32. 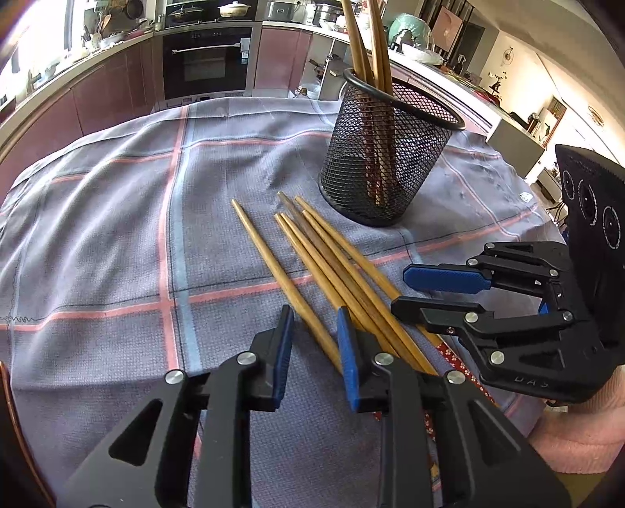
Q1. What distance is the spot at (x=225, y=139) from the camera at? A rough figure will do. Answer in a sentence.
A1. The spot at (x=225, y=139) has a depth from the camera of 20 cm.

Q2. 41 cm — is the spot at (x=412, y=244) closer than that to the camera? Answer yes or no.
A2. yes

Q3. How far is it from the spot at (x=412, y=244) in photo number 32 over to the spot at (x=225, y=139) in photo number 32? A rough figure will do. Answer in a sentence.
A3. Measured point to point, the spot at (x=412, y=244) in photo number 32 and the spot at (x=225, y=139) in photo number 32 are 19 cm apart.

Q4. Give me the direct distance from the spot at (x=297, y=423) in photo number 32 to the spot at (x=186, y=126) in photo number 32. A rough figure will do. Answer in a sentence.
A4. The estimated distance from the spot at (x=186, y=126) in photo number 32 to the spot at (x=297, y=423) in photo number 32 is 28 cm.

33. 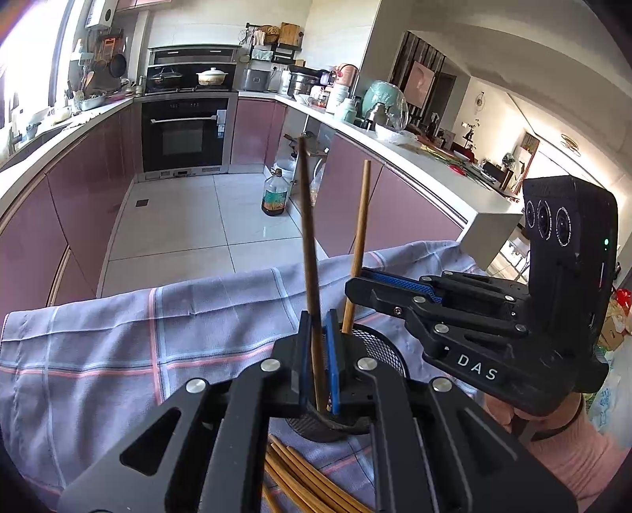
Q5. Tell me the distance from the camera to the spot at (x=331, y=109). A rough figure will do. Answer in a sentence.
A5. The spot at (x=331, y=109) sits 140 cm from the camera.

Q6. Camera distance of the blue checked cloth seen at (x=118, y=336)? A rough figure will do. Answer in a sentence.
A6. The estimated depth of the blue checked cloth seen at (x=118, y=336) from the camera is 19 cm.

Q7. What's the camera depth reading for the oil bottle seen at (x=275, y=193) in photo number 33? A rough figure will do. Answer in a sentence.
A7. The camera depth at the oil bottle seen at (x=275, y=193) in photo number 33 is 164 cm.

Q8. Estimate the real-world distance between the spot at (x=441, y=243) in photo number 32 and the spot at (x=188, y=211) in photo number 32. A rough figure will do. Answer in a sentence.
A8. The spot at (x=441, y=243) in photo number 32 and the spot at (x=188, y=211) in photo number 32 sit about 20 cm from each other.

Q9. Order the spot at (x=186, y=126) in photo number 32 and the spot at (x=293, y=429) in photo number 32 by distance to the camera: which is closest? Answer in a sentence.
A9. The spot at (x=186, y=126) in photo number 32 and the spot at (x=293, y=429) in photo number 32 differ in depth, and the closer of them is the spot at (x=293, y=429) in photo number 32.

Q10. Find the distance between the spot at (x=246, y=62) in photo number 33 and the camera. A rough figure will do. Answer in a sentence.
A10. In camera coordinates, the spot at (x=246, y=62) in photo number 33 has a depth of 175 cm.

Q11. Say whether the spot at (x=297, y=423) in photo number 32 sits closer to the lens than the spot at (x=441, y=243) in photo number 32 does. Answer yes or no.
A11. yes

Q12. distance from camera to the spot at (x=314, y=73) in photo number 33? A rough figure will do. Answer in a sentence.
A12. The camera is separated from the spot at (x=314, y=73) in photo number 33 by 146 cm.

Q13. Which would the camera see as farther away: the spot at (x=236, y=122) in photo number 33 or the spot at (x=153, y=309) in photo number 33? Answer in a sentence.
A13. Looking at the spot at (x=236, y=122) in photo number 33 and the spot at (x=153, y=309) in photo number 33, the one further back is the spot at (x=236, y=122) in photo number 33.

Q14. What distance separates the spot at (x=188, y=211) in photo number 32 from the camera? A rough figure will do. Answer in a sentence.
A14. Measured from the camera, the spot at (x=188, y=211) in photo number 32 is 15 cm away.

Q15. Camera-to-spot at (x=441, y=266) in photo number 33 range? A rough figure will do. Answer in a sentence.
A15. The camera sees the spot at (x=441, y=266) in photo number 33 at a depth of 45 cm.

